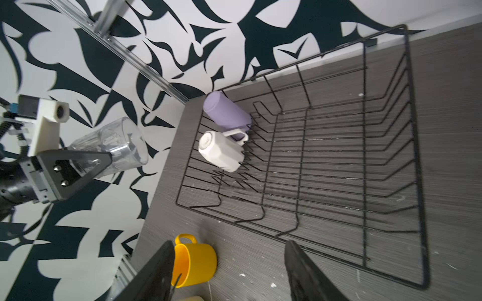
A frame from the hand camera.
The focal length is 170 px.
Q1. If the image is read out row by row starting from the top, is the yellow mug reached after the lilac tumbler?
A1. yes

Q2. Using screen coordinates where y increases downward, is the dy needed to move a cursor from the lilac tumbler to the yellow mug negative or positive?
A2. positive

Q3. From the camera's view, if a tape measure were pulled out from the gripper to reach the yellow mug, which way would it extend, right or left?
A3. left

